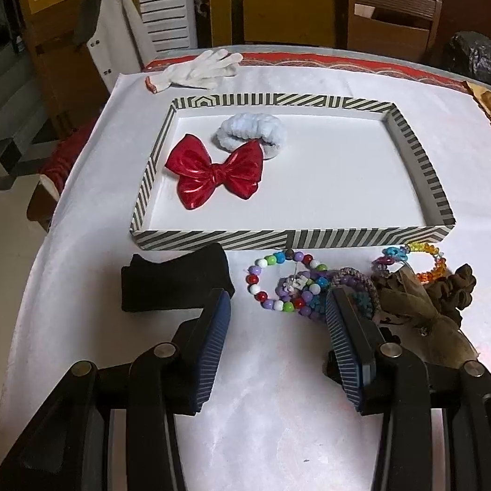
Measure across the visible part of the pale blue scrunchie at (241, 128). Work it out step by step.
True span ≈ 8.0 cm
Edges: (220, 126), (286, 141)
Apparent span = sqrt((286 - 220)^2 + (141 - 126)^2) = 68 px
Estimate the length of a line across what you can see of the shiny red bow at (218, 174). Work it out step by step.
True span ≈ 10.1 cm
Edges: (170, 170), (260, 178)
Apparent span = sqrt((260 - 170)^2 + (178 - 170)^2) = 90 px
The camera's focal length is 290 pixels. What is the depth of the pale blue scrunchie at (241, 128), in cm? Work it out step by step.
Distance from the camera = focal length * true span / apparent span = 290 * 8.0 / 68 = 34.1 cm
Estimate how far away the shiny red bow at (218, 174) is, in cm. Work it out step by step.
Distance from the camera = focal length * true span / apparent span = 290 * 10.1 / 90 = 32.5 cm
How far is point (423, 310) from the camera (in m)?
0.22
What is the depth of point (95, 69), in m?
0.75
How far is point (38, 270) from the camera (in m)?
0.25
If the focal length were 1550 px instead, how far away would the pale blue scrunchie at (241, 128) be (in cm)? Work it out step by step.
Distance from the camera = focal length * true span / apparent span = 1550 * 8.0 / 68 = 182.4 cm
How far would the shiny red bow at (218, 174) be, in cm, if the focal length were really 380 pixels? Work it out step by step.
Distance from the camera = focal length * true span / apparent span = 380 * 10.1 / 90 = 42.6 cm
